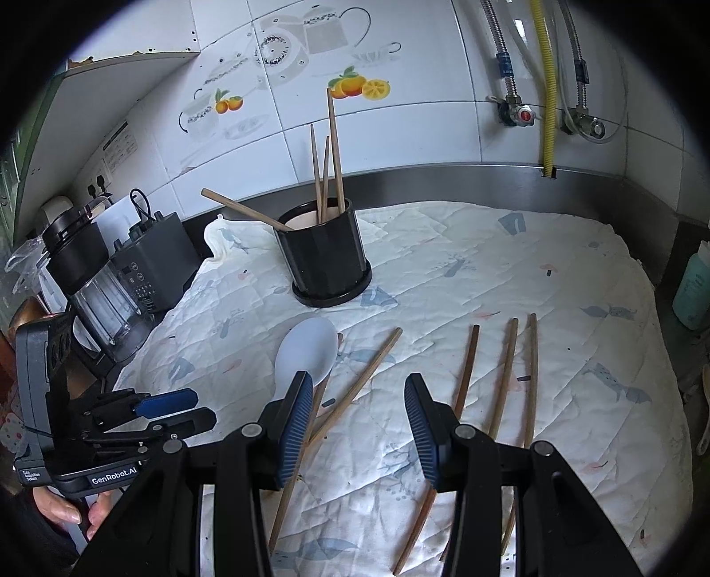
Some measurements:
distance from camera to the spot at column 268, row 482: 2.6 inches
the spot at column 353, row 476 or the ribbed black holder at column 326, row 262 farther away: the ribbed black holder at column 326, row 262
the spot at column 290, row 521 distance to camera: 6.2 inches
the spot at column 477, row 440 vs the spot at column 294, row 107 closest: the spot at column 477, row 440
